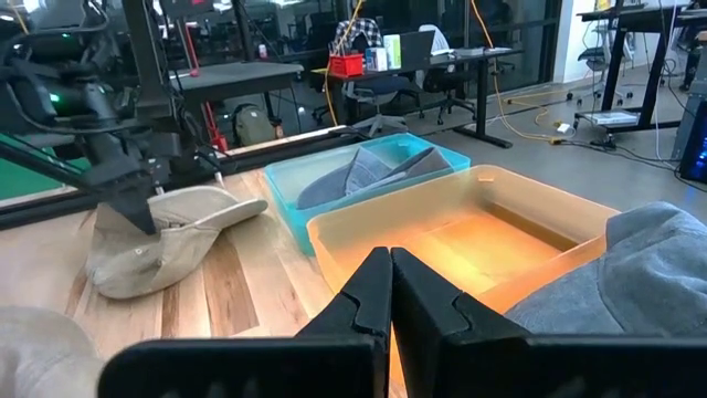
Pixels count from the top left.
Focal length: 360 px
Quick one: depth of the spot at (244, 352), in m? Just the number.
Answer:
0.034
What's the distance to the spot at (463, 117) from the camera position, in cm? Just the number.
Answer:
402.8
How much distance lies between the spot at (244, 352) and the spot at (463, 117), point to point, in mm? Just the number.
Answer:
4267
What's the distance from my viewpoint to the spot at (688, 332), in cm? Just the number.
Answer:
18.6
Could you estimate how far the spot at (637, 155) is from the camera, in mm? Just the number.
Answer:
2664
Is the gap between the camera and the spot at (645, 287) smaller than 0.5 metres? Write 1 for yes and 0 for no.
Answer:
1
